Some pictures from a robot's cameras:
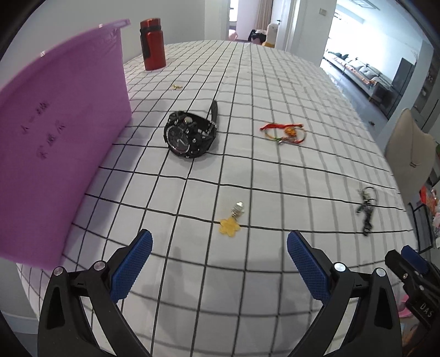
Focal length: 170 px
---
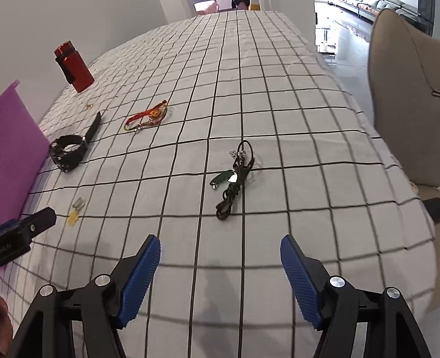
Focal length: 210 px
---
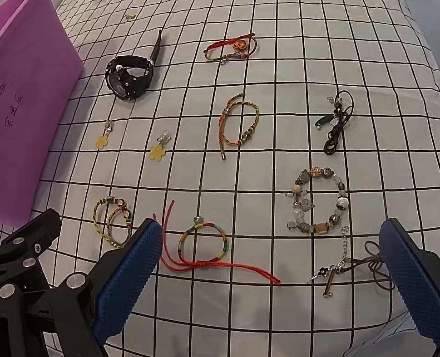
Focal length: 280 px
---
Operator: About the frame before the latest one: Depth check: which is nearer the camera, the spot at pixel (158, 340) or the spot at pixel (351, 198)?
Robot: The spot at pixel (158, 340)
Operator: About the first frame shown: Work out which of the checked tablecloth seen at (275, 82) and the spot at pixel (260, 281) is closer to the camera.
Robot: The spot at pixel (260, 281)
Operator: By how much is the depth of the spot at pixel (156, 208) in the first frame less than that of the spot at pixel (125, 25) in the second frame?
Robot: 816 millimeters
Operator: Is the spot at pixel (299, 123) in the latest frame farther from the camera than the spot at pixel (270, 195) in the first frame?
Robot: Yes
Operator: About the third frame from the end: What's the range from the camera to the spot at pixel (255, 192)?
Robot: 196 millimeters
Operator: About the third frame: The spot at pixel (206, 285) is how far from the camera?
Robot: 262 millimeters
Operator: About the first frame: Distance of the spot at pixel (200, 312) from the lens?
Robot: 123 millimeters
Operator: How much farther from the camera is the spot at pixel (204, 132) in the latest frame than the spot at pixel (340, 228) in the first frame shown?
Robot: 153 millimeters
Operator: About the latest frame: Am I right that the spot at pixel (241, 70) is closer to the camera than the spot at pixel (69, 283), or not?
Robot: No
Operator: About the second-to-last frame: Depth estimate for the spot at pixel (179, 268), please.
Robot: 161 millimeters
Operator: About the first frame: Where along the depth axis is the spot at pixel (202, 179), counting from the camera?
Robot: 202 millimeters
